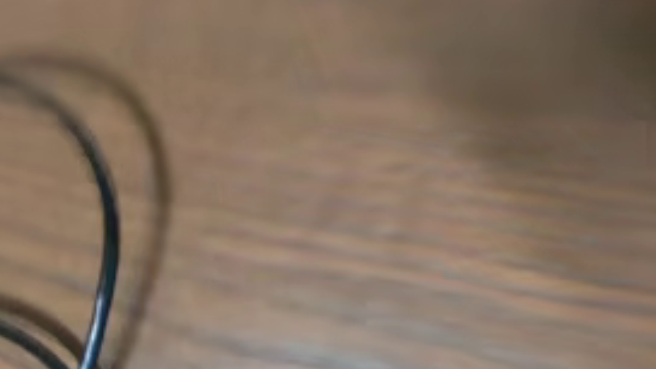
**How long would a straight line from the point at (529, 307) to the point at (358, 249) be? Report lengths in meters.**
approx 0.047 meters

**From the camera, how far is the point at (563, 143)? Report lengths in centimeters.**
Looks like 20.4 centimeters.

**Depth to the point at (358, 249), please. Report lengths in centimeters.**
Roughly 21.6 centimeters.

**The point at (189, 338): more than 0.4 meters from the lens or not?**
nope

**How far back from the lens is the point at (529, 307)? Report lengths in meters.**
That's 0.200 meters.

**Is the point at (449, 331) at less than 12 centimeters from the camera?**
nope

